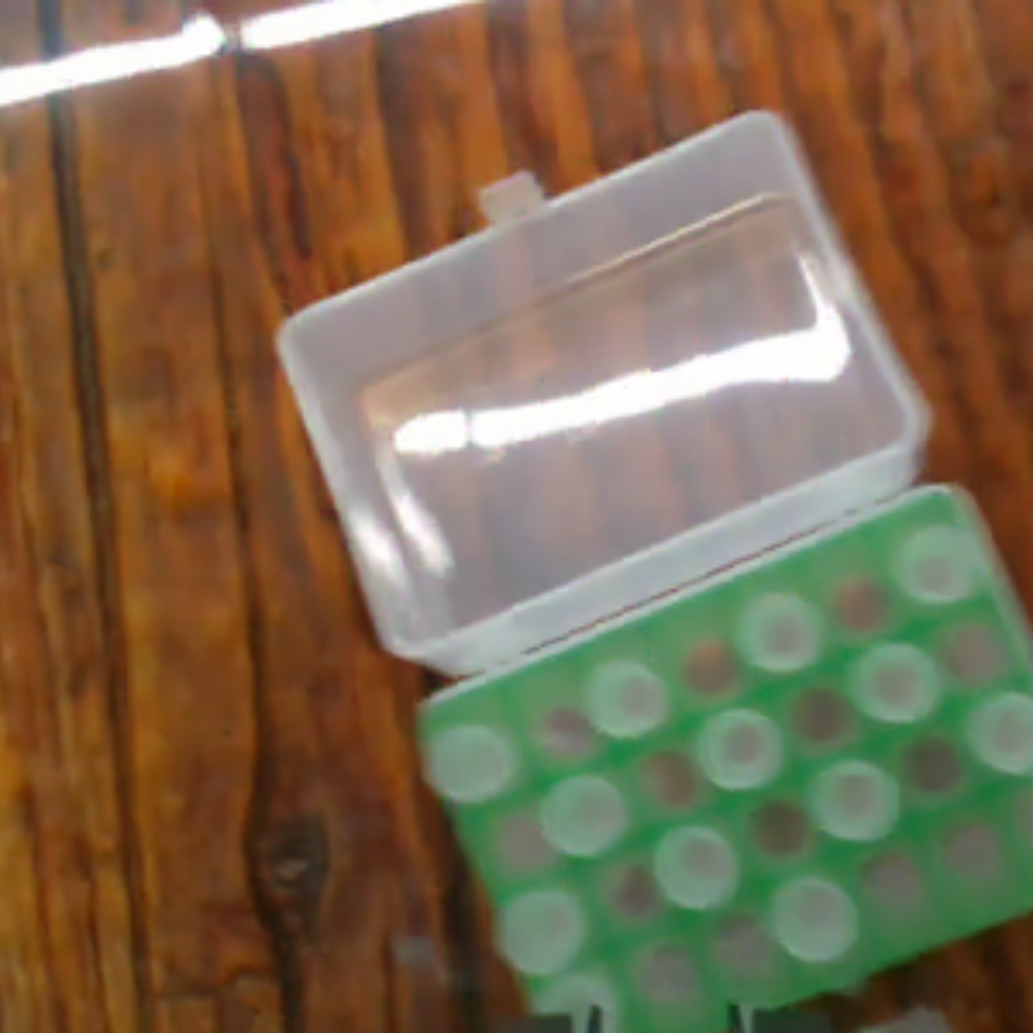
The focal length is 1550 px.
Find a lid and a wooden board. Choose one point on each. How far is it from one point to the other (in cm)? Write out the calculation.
Lid: pixel (604, 397), depth: about 44.1 cm
Wooden board: pixel (25, 893), depth: about 44.5 cm
Gap across the image: about 21.7 cm
Depth gap = 44.5 - 44.1 = 0.4 cm
Straight-line distance = sqrt(gap across the image^2 + depth gap^2) = sqrt(21.7^2 + 0.4^2) = 21.7 cm
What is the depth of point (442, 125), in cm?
45.2
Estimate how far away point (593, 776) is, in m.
0.298
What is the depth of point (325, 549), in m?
0.446
